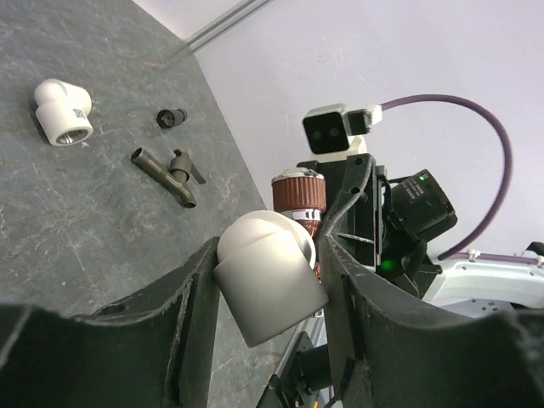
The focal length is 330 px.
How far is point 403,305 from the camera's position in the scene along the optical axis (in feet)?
0.25

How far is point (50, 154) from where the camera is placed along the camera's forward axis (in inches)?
11.64

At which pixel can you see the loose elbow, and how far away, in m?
[60,113], 0.287 m

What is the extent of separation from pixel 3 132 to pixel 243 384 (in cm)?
35.9

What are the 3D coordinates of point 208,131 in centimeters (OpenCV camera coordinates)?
(-14.1, -15.2, 68.8)

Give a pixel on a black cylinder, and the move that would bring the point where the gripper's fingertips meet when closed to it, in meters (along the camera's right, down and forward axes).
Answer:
[171, 117], offset (-0.162, -0.154, 0.364)

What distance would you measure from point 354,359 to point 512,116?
831 millimetres

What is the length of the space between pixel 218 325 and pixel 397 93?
0.65 m

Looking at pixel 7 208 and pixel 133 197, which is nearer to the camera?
pixel 7 208

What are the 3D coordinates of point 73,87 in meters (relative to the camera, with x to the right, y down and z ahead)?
(-0.193, -0.111, 0.312)

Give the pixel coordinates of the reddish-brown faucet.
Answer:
[299,192]

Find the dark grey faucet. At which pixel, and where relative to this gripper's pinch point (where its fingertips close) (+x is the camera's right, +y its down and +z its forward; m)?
(167, 172), offset (-0.140, -0.061, 0.283)

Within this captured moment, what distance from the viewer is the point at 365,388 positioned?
7.6 centimetres

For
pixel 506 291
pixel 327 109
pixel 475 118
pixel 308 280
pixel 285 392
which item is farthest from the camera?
pixel 475 118

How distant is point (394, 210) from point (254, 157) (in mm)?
558

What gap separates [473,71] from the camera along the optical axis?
728 millimetres

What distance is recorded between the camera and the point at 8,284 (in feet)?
0.71

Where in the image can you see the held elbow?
(255, 293)

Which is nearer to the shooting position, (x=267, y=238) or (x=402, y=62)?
(x=267, y=238)

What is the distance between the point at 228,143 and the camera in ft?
2.53

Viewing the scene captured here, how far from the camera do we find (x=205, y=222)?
50.2 centimetres

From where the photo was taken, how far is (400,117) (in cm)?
77.1
